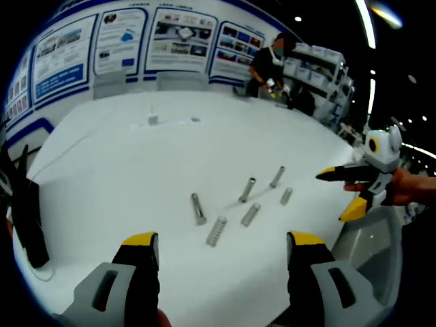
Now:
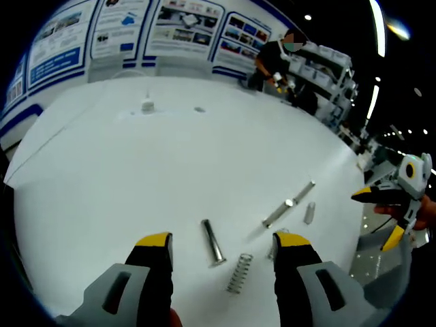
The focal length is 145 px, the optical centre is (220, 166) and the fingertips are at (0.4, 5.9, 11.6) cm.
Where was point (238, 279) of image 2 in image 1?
[213, 234]
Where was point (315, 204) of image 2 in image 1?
[292, 189]
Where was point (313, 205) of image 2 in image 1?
[291, 190]
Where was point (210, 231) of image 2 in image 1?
[196, 201]
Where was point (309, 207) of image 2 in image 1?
[287, 191]
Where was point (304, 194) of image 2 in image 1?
[278, 179]
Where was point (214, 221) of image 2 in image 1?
[201, 195]
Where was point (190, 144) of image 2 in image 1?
[187, 146]
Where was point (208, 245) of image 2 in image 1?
[194, 210]
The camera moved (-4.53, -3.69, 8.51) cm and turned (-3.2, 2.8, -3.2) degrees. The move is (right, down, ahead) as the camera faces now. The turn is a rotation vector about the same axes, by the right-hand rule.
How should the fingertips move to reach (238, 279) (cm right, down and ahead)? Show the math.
Same point in image 1: (213, 234)
Lens distortion: too large to triangulate
Depth by eye ≈ 13.0 cm
Right of the camera ≈ 2.1 cm
Down from the camera ≈ 13.2 cm
Offset = (right, down, depth) - fingertips = (2.1, 13.2, 13.0) - (0.4, 5.9, 11.6) = (1.7, 7.3, 1.4) cm
Is that point where the fingertips would close? no
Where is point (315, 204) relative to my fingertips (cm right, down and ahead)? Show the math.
Same point in image 1: (292, 189)
Lens distortion: too large to triangulate
Depth by eye ≈ 25.0 cm
Right of the camera ≈ 20.0 cm
Down from the camera ≈ 7.9 cm
Offset = (right, down, depth) - fingertips = (20.0, 7.9, 25.0) - (0.4, 5.9, 11.6) = (19.6, 2.0, 13.4) cm
Is that point where the fingertips would close? no
